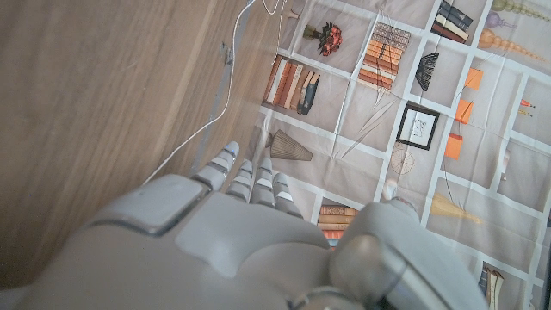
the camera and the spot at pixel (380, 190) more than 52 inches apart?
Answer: no
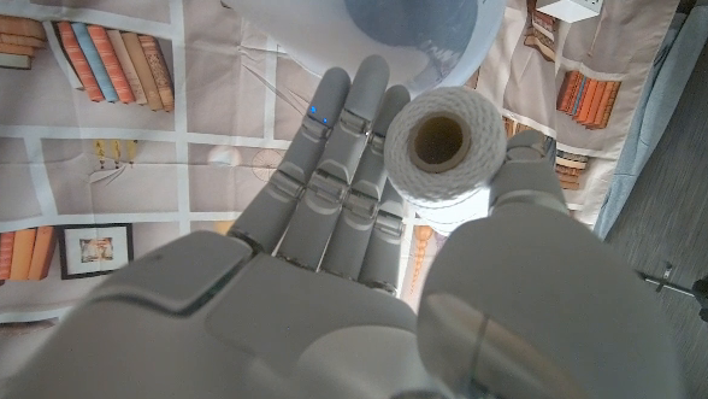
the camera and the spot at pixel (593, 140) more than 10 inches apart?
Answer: yes
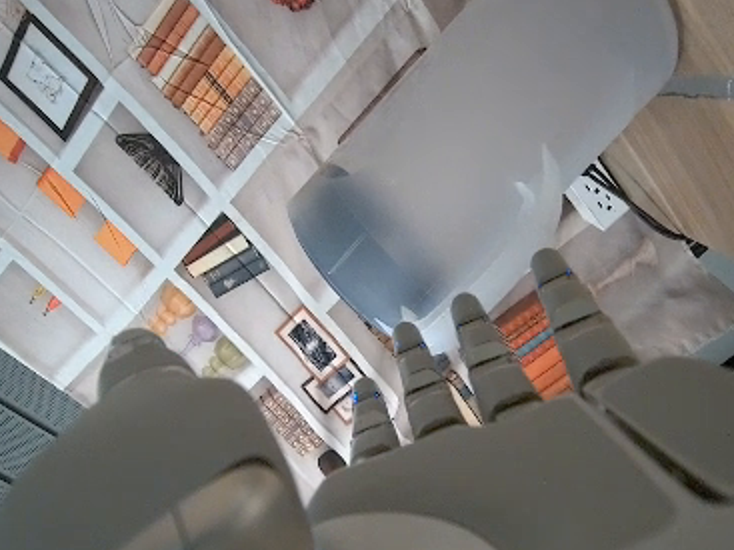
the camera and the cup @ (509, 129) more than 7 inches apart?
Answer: yes
